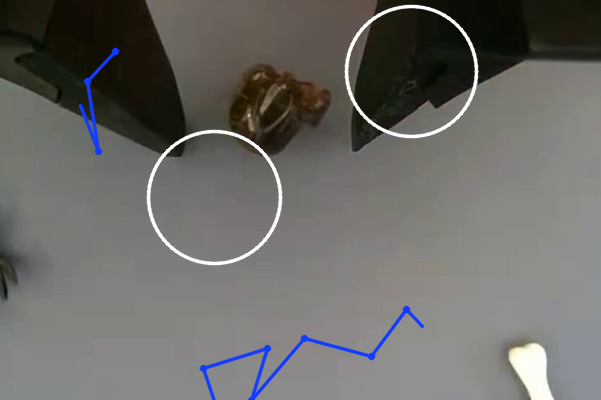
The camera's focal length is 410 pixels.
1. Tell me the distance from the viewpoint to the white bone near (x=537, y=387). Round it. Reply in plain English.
11 cm.
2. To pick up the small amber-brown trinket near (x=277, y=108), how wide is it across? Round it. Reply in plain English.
roughly 2 cm
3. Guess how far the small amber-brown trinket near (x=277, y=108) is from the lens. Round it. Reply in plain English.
Approximately 9 cm.
